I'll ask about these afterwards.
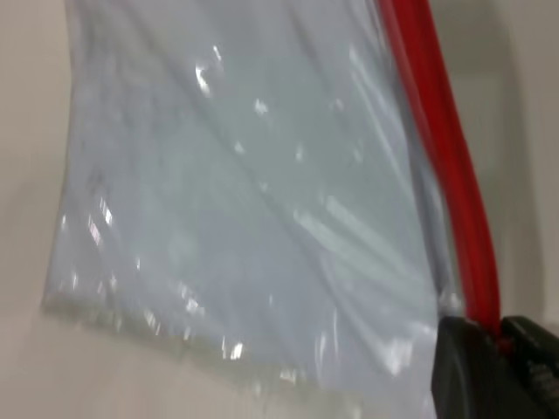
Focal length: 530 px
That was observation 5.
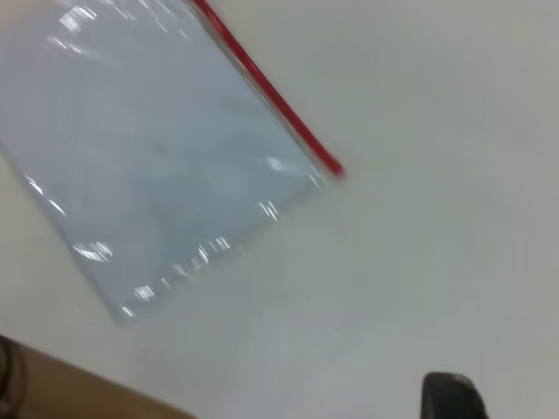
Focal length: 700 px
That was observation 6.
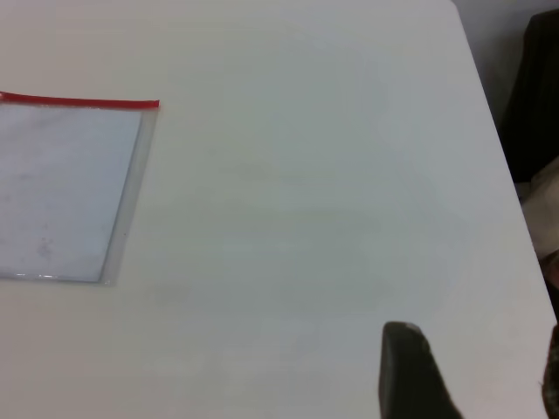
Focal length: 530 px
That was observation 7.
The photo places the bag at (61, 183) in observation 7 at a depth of fifty-seven centimetres.
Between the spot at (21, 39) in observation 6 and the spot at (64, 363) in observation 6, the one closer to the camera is the spot at (64, 363) in observation 6.
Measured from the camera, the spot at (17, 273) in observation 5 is twenty-eight centimetres away.
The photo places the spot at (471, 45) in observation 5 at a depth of eighteen centimetres.
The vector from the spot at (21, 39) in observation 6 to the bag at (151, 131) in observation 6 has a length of sixteen centimetres.
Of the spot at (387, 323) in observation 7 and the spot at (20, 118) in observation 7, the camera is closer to the spot at (387, 323) in observation 7.
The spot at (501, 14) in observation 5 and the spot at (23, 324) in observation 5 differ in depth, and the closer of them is the spot at (501, 14) in observation 5.
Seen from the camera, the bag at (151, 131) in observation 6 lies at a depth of sixty-five centimetres.
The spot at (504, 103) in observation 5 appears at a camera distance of seventeen centimetres.
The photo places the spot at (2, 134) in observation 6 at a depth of sixty-six centimetres.
